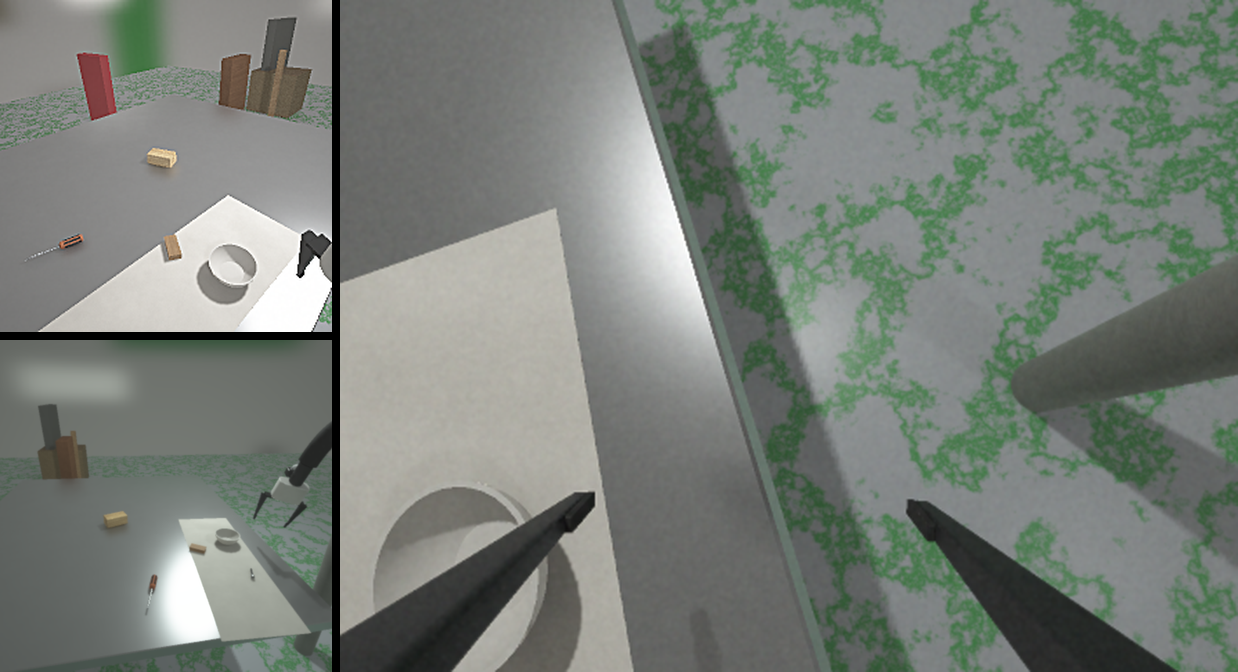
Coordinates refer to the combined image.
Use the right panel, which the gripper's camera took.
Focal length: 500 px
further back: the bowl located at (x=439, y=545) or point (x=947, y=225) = point (x=947, y=225)
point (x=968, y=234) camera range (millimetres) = 959
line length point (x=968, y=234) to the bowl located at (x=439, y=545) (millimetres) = 929
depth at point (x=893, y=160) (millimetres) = 1012
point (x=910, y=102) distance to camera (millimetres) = 1034
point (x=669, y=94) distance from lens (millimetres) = 1118
